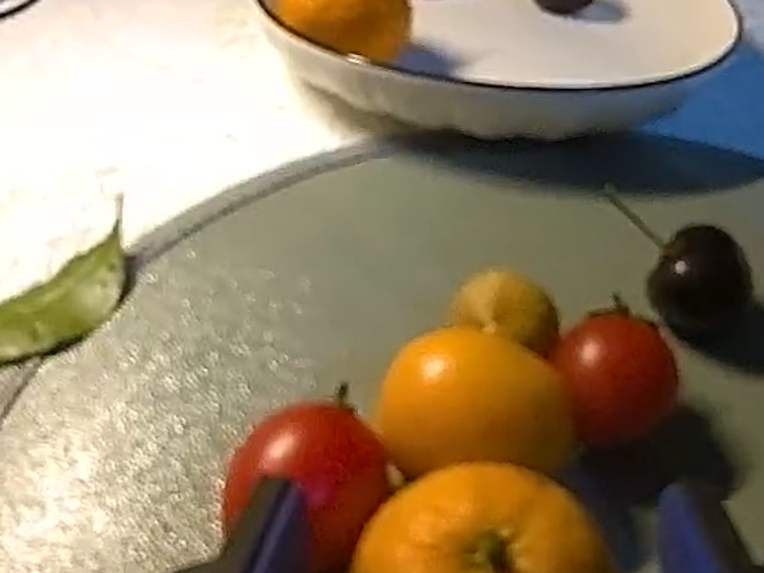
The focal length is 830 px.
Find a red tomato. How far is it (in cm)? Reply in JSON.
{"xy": [614, 362], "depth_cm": 16.2}
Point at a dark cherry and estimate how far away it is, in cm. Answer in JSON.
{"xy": [702, 277], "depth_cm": 19.0}
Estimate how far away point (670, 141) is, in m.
0.269
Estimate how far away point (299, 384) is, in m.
0.179
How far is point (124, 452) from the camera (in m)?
0.159
